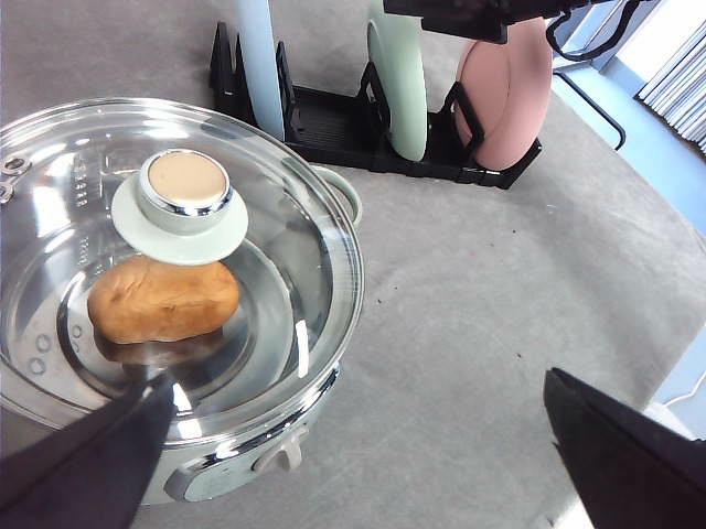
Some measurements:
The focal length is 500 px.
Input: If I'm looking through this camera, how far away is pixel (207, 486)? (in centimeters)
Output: 28.4 centimeters
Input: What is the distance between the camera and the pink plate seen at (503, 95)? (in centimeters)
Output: 56.9 centimeters
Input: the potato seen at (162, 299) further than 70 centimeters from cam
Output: no
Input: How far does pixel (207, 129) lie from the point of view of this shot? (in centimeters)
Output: 37.1 centimeters
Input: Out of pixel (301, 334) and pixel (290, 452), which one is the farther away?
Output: pixel (301, 334)
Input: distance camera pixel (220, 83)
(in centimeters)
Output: 51.4 centimeters
